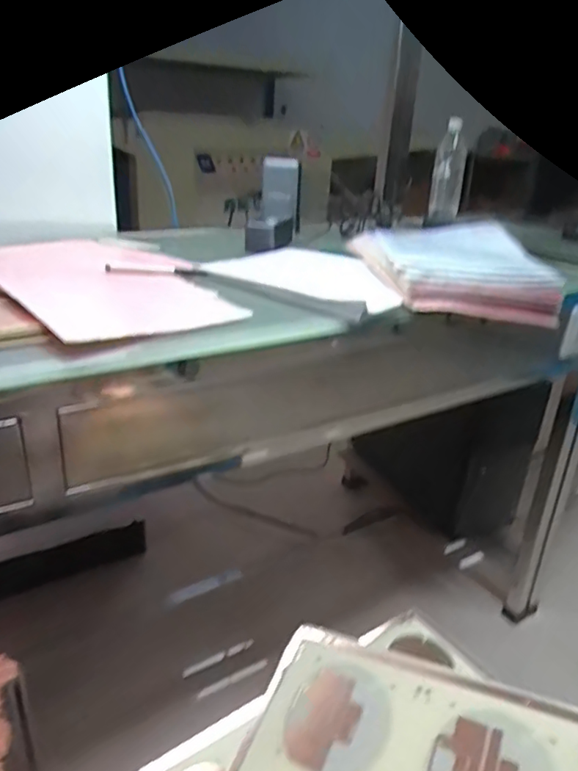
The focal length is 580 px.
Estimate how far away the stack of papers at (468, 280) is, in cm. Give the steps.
Opposite edges: (351, 253), (564, 280)
Physical size ~ 32.4 cm
Size in the image = sqrt((564 - 351)**2 + (280 - 253)**2) = 215 px
Depth = focal length * physical size / size in the image = 580 * 32.4 / 215 = 87.4 cm
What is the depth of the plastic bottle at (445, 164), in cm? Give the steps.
Opposite edges: (458, 116), (440, 224)
Physical size ~ 25.6 cm
Size in the image = sqrt((458 - 440)**2 + (224 - 116)**2) = 109 px
Depth = focal length * physical size / size in the image = 580 * 25.6 / 109 = 136.2 cm
